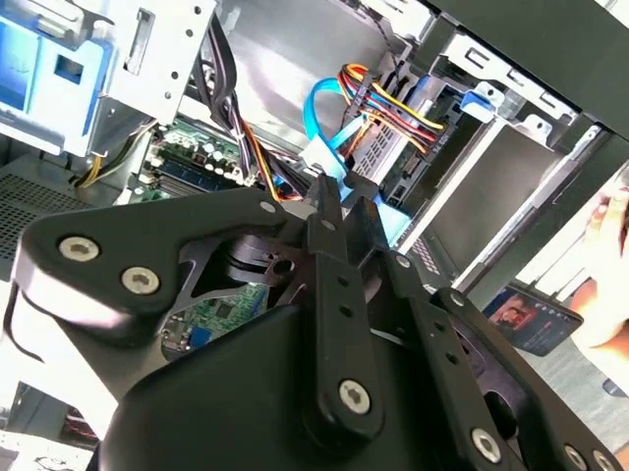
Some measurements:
How far away from the viewer does the surface at (382, 139) sit (inches)? Reply in plain English. Answer: The surface at (382, 139) sits 9.9 in from the camera.
How far away from the viewer does the surface at (484, 417) sit (inches)? Reply in plain English. Answer: The surface at (484, 417) sits 2.8 in from the camera.
How far away from the viewer does the surface at (225, 313) sit (inches)? Reply in plain English. Answer: The surface at (225, 313) sits 17.8 in from the camera.
How far away from the viewer does the surface at (460, 56) sit (inches)? Reply in plain English. Answer: The surface at (460, 56) sits 7.1 in from the camera.
How far away from the viewer does the surface at (254, 88) sit (inches)? Reply in plain English. Answer: The surface at (254, 88) sits 13.5 in from the camera.
How far away from the viewer does the surface at (495, 61) sit (inches)? Reply in plain English. Answer: The surface at (495, 61) sits 7.1 in from the camera.
